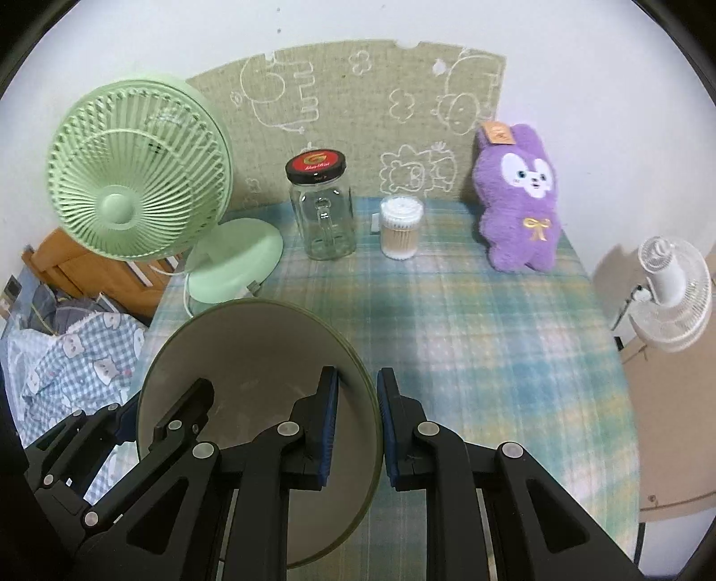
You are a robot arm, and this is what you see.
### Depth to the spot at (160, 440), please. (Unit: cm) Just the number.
9.2

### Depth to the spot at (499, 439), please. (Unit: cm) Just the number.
23.3

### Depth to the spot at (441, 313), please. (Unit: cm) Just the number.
32.5

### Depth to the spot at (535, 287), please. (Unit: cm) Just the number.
33.6

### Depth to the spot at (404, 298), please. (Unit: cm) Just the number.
34.2

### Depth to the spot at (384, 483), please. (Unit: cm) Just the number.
22.4

